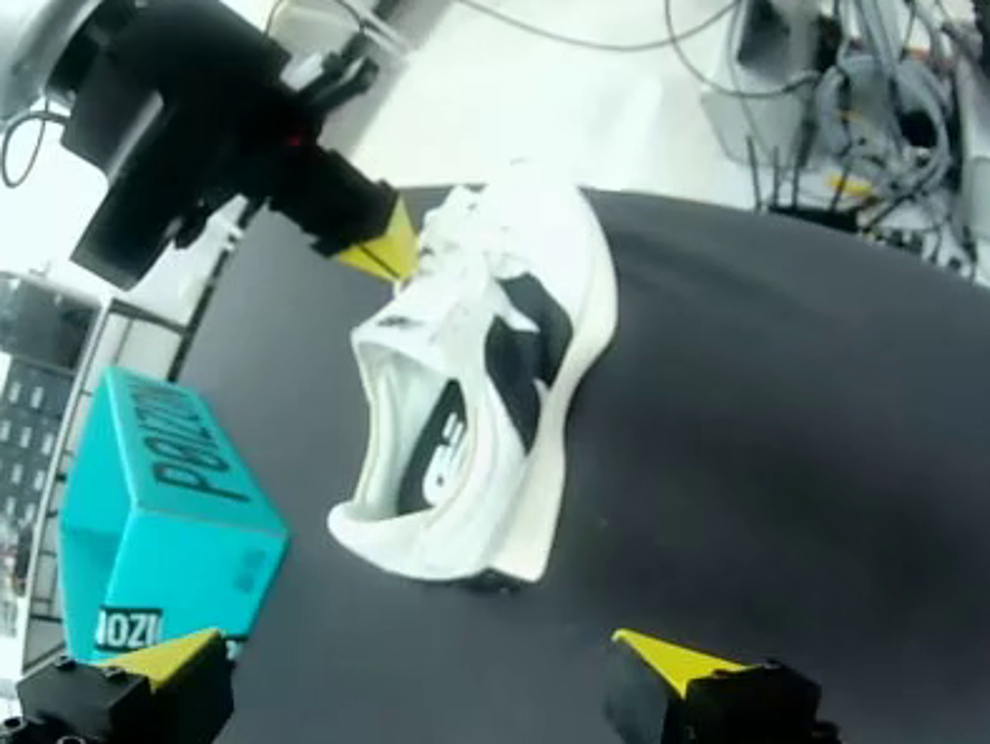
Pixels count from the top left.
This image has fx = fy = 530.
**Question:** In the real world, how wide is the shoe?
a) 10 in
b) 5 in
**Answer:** b)

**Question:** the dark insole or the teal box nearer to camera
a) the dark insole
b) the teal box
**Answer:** a)

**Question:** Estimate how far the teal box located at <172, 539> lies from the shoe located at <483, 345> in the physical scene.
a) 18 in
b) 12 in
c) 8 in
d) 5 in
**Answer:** b)

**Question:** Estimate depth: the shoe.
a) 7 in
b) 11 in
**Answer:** b)

